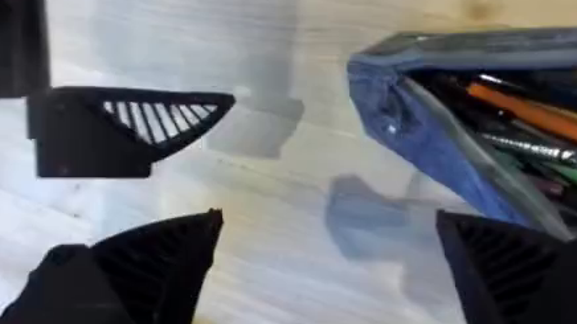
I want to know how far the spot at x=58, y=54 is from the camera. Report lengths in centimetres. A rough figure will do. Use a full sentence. Seen from the camera, the spot at x=58, y=54 lies at a depth of 46 cm.
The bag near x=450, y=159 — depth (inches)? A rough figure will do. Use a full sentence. The z-distance from the camera to the bag near x=450, y=159 is 10 in.
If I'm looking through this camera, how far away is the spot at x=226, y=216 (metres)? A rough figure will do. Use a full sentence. The spot at x=226, y=216 appears at a camera distance of 0.40 m.
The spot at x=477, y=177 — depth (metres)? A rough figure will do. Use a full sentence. From the lens, the spot at x=477, y=177 is about 0.25 m away.
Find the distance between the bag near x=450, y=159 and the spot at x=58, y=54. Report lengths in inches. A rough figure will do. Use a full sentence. From the bag near x=450, y=159 to the spot at x=58, y=54 it is 15 in.
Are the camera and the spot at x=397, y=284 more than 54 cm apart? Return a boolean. False
